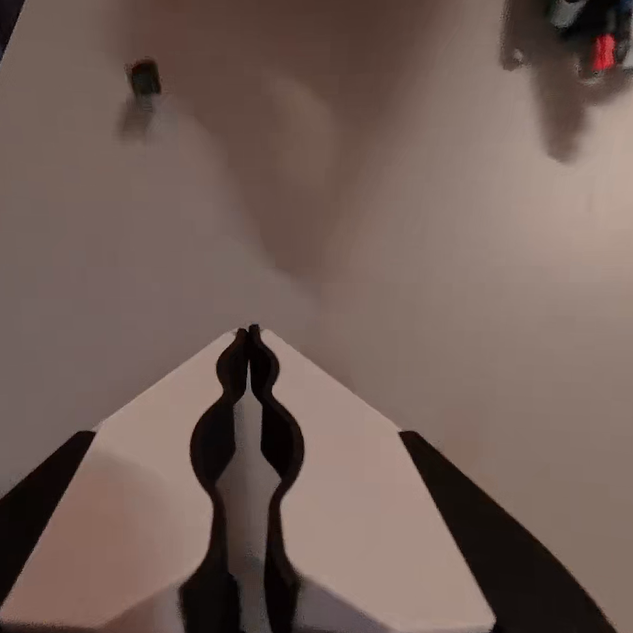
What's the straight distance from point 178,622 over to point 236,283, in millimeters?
approx. 128 mm
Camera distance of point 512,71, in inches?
approx. 7.2 in
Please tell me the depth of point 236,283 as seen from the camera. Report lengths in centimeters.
approx. 18.0 cm
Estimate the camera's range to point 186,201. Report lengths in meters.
approx. 0.182 m
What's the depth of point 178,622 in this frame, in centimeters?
approx. 6.3 cm
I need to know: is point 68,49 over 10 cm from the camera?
yes
